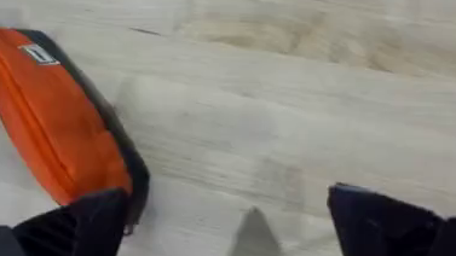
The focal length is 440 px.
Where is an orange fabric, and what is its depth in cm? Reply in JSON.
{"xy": [65, 143], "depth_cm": 34.9}
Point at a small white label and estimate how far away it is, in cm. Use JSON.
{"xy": [33, 50], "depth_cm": 41.0}
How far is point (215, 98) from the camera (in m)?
0.415
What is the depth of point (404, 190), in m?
0.368
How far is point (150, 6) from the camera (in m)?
0.444
